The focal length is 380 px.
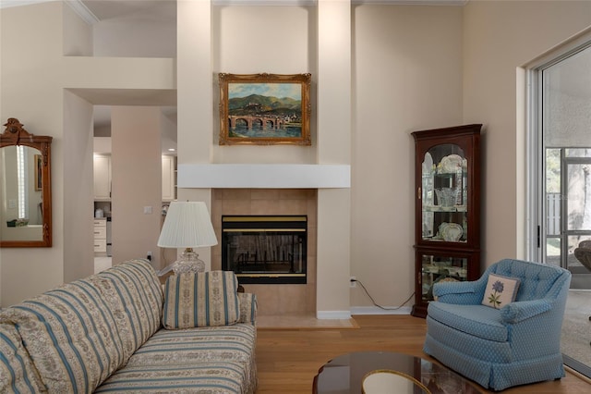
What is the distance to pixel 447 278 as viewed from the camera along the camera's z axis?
3.98 m

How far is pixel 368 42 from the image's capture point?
4188 mm

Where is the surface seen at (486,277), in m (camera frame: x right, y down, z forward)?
(1.51, 0.64, 3.02)

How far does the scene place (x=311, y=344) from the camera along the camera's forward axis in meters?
3.29

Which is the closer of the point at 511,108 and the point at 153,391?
the point at 153,391

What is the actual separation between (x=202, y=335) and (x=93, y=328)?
681 millimetres

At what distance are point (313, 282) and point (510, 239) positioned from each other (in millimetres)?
1948

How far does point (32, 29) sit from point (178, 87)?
1656 mm

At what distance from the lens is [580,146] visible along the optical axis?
9.28ft

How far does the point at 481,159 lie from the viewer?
3807 mm

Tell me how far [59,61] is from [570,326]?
5277 millimetres

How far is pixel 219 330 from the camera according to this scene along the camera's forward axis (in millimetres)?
2318

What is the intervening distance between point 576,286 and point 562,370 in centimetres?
64

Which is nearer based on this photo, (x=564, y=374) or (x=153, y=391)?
(x=153, y=391)

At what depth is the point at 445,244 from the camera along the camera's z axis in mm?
3910

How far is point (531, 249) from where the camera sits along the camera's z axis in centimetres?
325

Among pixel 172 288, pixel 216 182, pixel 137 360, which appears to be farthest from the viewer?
pixel 216 182

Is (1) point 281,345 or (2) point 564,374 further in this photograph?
(1) point 281,345

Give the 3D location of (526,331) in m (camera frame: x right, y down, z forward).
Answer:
(1.48, 0.86, 2.44)

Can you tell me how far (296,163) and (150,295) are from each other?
2.16 meters

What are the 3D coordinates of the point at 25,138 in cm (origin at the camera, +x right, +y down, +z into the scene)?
(-271, -59, 381)

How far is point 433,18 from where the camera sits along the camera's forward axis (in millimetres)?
4199

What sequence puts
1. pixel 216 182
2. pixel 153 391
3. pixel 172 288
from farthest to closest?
1. pixel 216 182
2. pixel 172 288
3. pixel 153 391
